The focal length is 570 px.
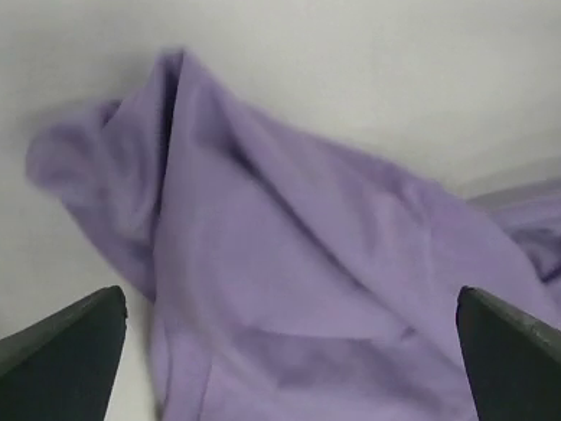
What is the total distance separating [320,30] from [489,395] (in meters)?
0.237

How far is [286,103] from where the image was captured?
0.310 meters

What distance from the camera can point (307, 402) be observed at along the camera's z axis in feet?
1.053

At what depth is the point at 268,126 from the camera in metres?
0.282

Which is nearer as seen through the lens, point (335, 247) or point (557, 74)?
point (335, 247)

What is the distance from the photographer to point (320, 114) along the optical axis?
1.034ft

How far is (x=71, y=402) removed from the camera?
11.4 cm

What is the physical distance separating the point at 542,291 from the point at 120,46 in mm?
282

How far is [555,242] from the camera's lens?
358 millimetres

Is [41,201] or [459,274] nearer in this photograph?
[41,201]

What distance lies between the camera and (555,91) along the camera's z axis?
353 mm

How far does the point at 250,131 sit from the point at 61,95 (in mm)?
95

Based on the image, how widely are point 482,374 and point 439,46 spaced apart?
0.248 m

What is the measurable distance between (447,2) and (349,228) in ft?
0.496

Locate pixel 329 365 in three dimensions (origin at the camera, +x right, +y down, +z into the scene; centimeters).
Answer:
(2.8, 9.0, 32.3)

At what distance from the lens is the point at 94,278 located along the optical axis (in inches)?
11.34

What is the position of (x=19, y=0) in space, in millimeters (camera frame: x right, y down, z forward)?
(-124, -99, 275)

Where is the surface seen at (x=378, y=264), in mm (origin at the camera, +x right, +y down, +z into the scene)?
(52, 29, 298)

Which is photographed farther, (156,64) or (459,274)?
(459,274)

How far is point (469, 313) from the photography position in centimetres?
13.9

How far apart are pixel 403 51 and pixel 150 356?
0.722 feet
